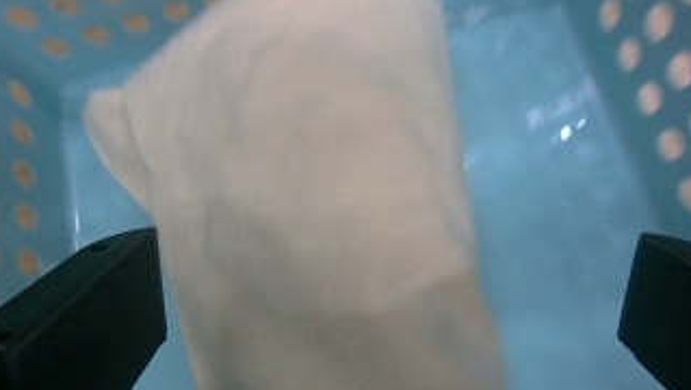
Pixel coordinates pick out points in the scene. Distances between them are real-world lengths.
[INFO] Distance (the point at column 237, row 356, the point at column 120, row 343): 3.4cm
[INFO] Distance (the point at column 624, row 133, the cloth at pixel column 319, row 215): 10.9cm
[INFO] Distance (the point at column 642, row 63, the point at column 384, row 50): 7.7cm
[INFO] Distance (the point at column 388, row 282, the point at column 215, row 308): 4.2cm
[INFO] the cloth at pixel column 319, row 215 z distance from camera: 10.6cm
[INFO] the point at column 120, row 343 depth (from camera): 7.5cm
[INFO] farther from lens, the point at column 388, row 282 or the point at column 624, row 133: the point at column 624, row 133
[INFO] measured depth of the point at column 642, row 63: 13.7cm
